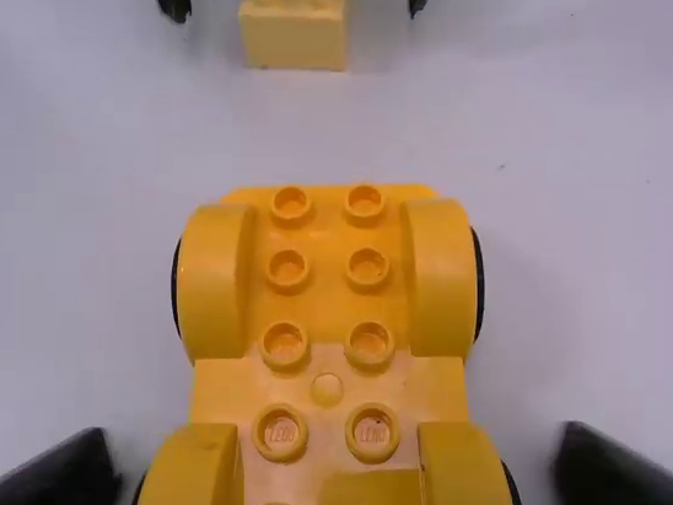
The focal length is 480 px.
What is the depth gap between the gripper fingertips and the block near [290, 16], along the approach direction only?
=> Still 92 mm.
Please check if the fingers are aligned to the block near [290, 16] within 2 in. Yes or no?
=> no
